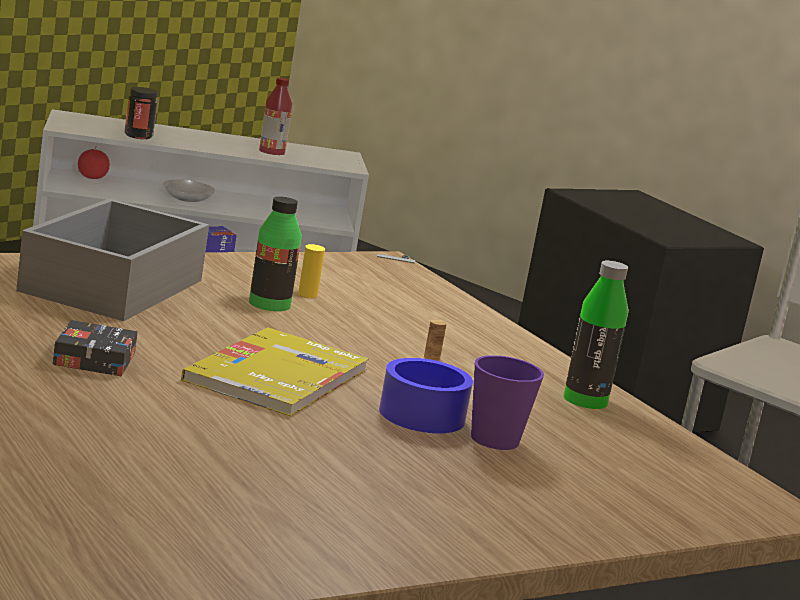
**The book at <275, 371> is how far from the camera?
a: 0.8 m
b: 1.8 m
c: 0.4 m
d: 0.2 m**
b

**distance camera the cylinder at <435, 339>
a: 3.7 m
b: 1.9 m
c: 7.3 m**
b

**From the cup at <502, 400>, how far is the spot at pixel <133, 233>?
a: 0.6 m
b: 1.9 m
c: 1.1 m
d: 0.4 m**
a

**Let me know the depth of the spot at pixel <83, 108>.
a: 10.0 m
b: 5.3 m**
b

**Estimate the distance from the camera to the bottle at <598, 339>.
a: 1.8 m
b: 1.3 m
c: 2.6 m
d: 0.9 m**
a

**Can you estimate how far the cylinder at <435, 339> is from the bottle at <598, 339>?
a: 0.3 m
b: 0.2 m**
b

